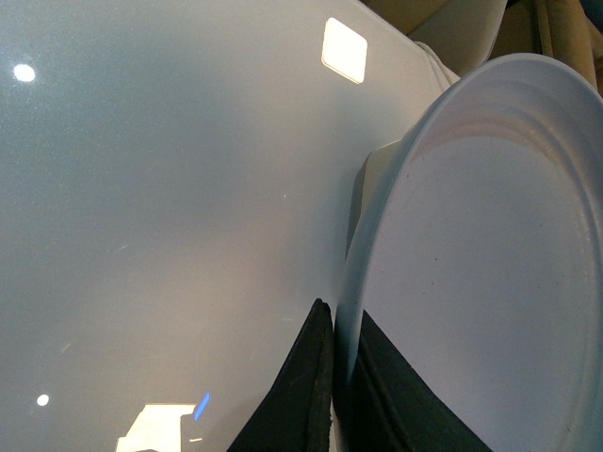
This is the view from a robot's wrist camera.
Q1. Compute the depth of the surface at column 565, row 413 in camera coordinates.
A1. 174 mm

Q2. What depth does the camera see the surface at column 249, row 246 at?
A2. 407 mm

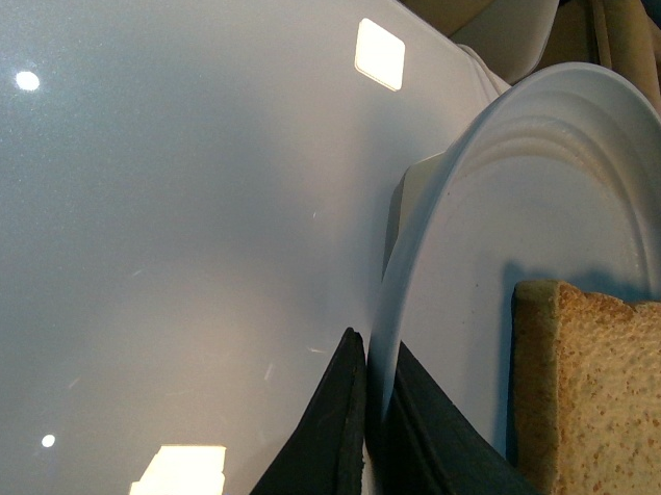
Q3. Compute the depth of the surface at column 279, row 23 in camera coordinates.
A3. 466 mm

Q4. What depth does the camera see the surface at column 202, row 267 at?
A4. 368 mm

